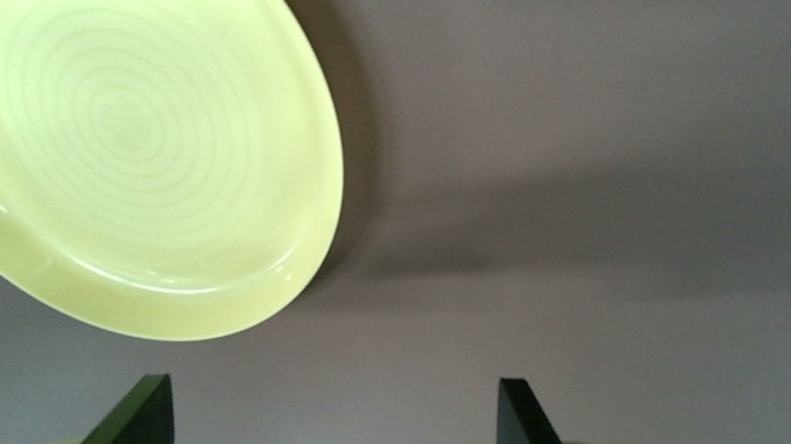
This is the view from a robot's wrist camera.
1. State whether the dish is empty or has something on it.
Empty
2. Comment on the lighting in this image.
Dim, with soft shadows
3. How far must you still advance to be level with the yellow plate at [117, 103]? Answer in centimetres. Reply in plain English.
Only counting the approach direction, the yellow plate at [117, 103] is forward of the fingertip plane by 4.6 centimetres.
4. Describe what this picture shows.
A pale yellow-green plate with concentric rings lies on a plain grey surface, with two dark gripper tips at the bottom edge.
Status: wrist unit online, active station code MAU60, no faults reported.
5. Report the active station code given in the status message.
The active station code is MAU60.
